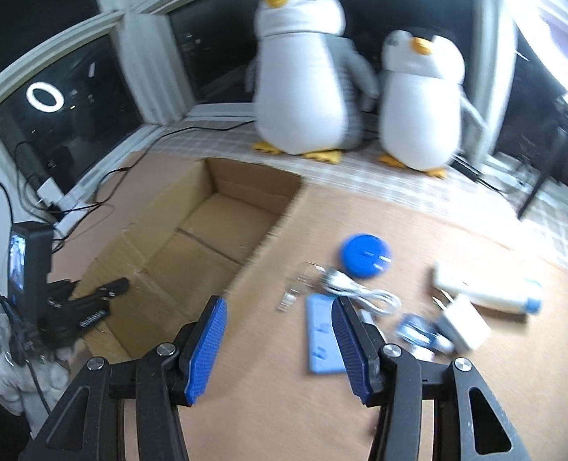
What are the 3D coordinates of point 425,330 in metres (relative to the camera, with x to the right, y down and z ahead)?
(0.126, 0.087, 0.184)

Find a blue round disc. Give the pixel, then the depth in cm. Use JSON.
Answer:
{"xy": [364, 256], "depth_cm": 24.4}

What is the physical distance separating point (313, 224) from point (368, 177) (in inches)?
4.68

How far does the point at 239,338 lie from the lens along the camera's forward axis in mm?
220

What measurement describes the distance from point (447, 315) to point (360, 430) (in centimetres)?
12.5

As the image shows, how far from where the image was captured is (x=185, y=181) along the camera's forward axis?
12.09 inches

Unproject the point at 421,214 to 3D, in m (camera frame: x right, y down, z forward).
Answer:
(0.172, -0.021, 0.280)

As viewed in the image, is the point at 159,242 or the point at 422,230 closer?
the point at 422,230

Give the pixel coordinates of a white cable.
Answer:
(362,288)

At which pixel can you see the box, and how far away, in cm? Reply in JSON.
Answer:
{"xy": [237, 183], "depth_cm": 32.2}

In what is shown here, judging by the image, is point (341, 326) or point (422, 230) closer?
point (341, 326)

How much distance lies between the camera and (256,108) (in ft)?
1.239

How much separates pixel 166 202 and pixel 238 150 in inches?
7.60

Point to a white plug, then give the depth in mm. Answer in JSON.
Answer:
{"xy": [462, 319], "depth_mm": 172}

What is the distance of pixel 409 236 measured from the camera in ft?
0.871

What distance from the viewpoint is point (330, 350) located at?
0.641 feet

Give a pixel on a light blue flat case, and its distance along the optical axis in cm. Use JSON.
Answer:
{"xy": [324, 332], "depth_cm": 20.7}

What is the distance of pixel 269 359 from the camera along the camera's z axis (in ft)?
0.668

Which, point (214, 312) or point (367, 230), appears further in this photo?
point (367, 230)

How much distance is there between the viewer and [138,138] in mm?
557

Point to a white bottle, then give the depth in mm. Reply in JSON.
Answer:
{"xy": [487, 288], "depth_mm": 181}

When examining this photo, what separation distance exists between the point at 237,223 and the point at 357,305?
6.76 inches

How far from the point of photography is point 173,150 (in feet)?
1.621
